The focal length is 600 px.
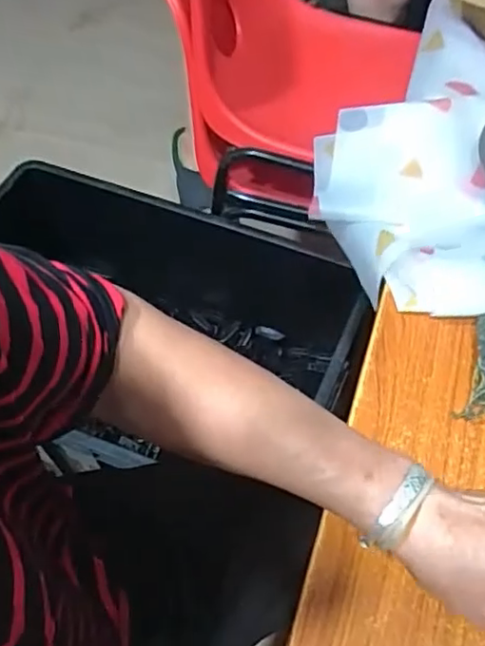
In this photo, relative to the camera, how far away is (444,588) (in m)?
0.309

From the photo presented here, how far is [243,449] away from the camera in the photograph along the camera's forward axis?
354 millimetres

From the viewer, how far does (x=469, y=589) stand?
0.991 feet

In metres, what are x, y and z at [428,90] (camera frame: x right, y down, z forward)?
(0.197, -0.241, 0.657)

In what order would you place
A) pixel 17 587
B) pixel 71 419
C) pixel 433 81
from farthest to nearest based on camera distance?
pixel 433 81, pixel 71 419, pixel 17 587

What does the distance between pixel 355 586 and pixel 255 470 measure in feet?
0.323

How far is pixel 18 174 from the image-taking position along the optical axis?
1015 millimetres

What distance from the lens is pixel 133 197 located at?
38.30 inches

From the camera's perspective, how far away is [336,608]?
351mm

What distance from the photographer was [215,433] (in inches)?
13.93

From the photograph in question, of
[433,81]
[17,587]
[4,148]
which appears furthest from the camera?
[4,148]

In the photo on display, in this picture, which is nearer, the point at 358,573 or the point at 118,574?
the point at 358,573

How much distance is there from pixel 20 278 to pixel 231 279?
2.544 feet

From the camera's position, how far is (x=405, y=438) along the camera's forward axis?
0.418 m

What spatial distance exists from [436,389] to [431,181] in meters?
0.210

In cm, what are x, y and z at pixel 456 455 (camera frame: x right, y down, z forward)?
(15.3, 9.5, 41.1)

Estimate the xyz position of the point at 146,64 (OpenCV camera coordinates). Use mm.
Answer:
(-243, -657, 1662)

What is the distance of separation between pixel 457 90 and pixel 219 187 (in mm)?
407

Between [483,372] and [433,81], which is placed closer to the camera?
[483,372]

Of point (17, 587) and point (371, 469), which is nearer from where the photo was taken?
point (17, 587)

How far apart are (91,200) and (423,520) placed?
0.813 m

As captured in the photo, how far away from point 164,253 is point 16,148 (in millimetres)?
699

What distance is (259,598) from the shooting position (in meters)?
0.444
